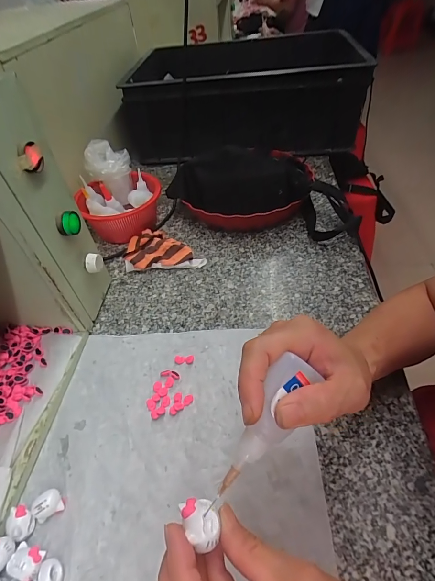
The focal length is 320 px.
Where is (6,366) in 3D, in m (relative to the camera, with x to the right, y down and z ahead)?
(-0.257, 0.093, 0.393)

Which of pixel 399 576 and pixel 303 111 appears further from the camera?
pixel 303 111

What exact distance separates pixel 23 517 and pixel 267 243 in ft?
1.51

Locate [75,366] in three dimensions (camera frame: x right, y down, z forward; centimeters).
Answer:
(-18.0, 9.7, 40.9)

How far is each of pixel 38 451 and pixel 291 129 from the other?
707 mm

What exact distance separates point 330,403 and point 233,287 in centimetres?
31.3

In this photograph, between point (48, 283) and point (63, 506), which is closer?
point (63, 506)

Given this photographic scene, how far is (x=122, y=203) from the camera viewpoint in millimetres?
599

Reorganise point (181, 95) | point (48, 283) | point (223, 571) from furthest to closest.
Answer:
1. point (181, 95)
2. point (48, 283)
3. point (223, 571)

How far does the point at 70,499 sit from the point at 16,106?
377 mm

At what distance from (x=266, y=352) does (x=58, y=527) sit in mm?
269

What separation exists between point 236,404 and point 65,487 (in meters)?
0.19

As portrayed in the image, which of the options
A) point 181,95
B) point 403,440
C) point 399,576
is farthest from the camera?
point 181,95

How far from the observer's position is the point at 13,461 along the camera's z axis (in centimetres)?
31.8

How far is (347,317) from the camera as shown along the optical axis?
0.43 meters

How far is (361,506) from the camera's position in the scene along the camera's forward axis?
287mm

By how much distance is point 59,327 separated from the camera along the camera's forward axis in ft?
1.40

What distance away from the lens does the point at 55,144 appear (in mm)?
1255

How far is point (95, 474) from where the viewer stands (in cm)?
32.1

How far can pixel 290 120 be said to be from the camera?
2.234 feet

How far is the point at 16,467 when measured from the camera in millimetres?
317

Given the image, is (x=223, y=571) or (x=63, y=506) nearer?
(x=223, y=571)

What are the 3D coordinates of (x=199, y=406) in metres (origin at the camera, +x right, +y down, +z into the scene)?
(-0.020, 0.130, 0.361)
